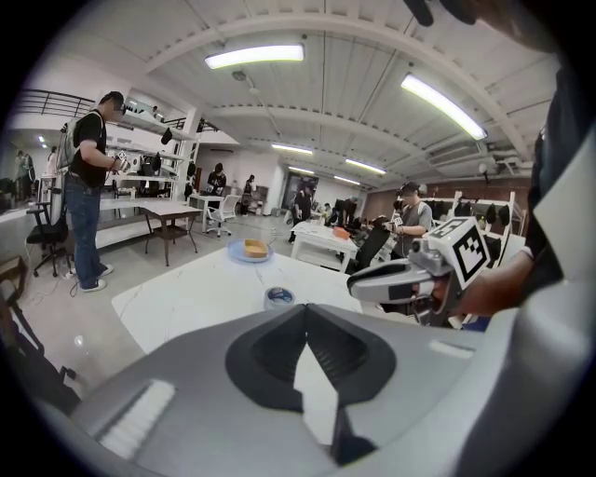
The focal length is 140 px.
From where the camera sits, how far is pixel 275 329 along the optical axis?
2.82 inches

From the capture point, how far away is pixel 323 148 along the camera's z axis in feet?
13.440

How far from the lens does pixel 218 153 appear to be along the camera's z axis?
466.0 centimetres

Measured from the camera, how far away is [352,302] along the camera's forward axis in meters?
0.516

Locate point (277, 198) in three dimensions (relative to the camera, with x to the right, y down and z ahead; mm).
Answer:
(-905, -1512, 5490)

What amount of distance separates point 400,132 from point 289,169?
400.5cm

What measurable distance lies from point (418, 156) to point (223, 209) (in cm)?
437.2

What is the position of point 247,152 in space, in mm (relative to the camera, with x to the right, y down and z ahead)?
(-1990, -3206, 4700)

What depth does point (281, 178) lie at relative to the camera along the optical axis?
17.492 feet

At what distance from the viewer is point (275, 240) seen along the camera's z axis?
3236 millimetres

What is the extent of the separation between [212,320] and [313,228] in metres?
1.472

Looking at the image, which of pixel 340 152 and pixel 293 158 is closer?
pixel 340 152

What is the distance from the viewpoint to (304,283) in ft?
1.909

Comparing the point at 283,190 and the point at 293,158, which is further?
the point at 283,190

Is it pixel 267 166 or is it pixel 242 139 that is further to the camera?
pixel 267 166

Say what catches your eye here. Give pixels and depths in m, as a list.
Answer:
- tape [277,298]: 0.442 m

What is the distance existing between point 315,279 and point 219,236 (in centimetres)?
258.0

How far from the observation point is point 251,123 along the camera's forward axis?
310.5cm
